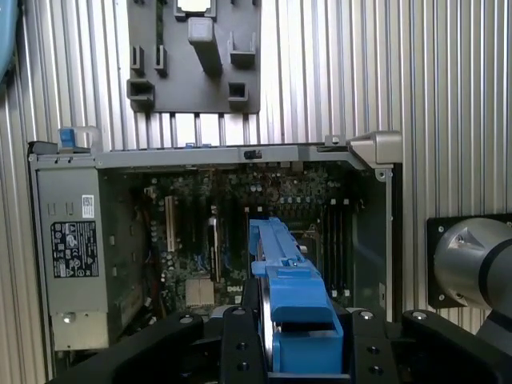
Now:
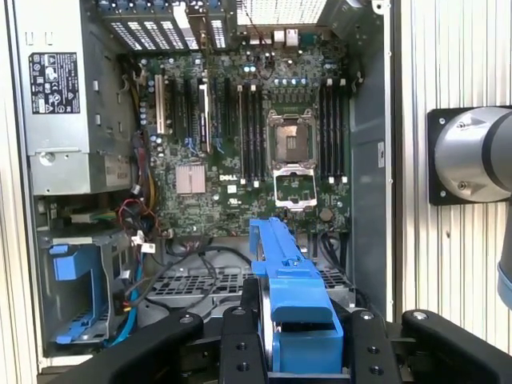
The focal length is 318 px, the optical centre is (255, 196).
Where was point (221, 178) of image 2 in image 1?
[228, 289]
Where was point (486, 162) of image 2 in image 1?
[481, 285]
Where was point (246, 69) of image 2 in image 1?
[252, 188]
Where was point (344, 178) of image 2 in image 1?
[346, 291]
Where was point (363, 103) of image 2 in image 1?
[366, 229]
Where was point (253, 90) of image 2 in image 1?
[259, 211]
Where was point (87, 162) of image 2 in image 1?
[106, 320]
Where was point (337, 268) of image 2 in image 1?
hidden
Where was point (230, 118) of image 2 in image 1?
[238, 234]
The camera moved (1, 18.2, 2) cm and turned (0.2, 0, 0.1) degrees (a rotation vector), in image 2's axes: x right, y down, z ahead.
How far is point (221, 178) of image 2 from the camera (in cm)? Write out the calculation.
Match in image 1: (228, 289)
Lens distortion: small
With the camera's turn undone = (228, 289) rotated by (-0.2, 0, -0.1) degrees = (228, 290)
Disparity in y = 290 - 178 = 112 px
Pixels from centre = 290 - 196 = 94 px
Depth = (focal length * move down - pixels from centre * move ahead) / disparity = (318 * 18.2 - 94 * 2) / 112 = (5787.6 - 188) / 112 = 5599.6 / 112 = 50.0 cm
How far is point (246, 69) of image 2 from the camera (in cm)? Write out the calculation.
Match in image 1: (252, 188)
Lens distortion: small
With the camera's turn undone = (252, 188) rotated by (-0.2, 0, -0.1) degrees = (252, 189)
Disparity in y = 189 - 69 = 120 px
Pixels from centre = 189 - 196 = -7 px
Depth = (focal length * move down - pixels from centre * move ahead) / disparity = (318 * 18.2 - (-7) * 2) / 120 = (5787.6 - (-14)) / 120 = 5801.6 / 120 = 48.3 cm
